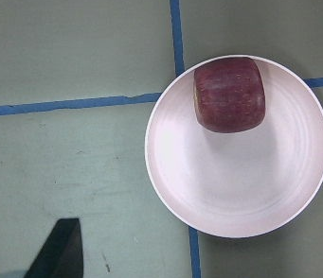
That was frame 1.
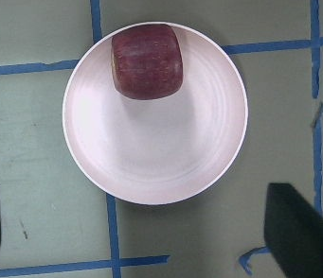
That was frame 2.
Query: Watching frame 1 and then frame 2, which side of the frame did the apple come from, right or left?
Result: Right
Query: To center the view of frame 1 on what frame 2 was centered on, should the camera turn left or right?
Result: Right
